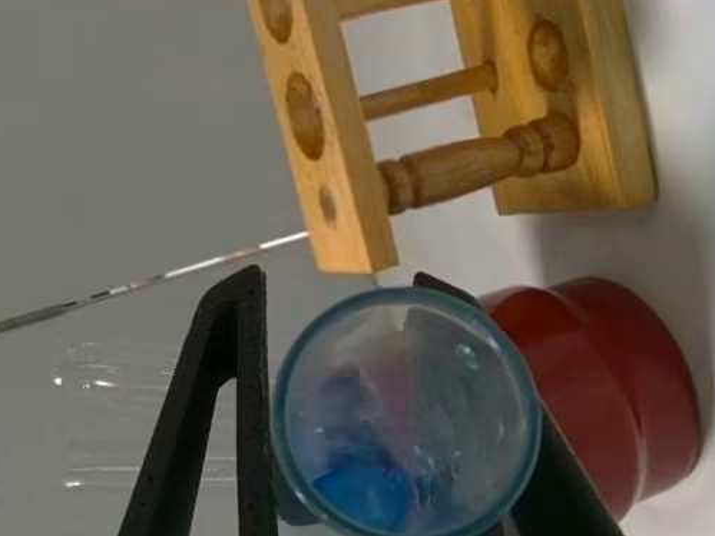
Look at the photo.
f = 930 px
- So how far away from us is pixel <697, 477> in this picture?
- about 28.0 centimeters
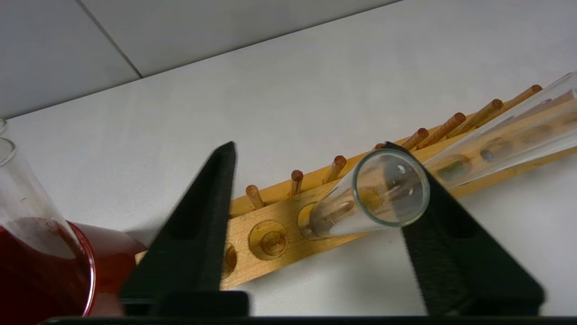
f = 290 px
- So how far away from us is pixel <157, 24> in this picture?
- about 25.1 centimeters
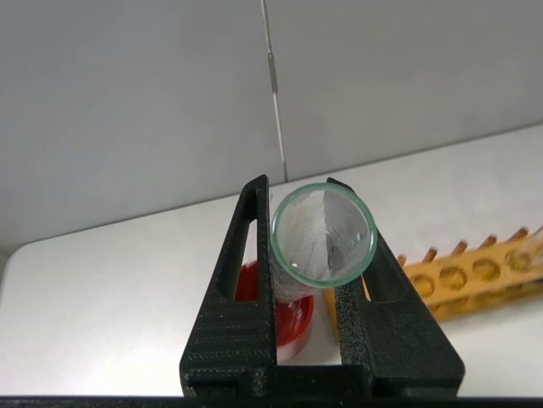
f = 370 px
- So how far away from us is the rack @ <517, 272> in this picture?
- about 31.6 centimeters
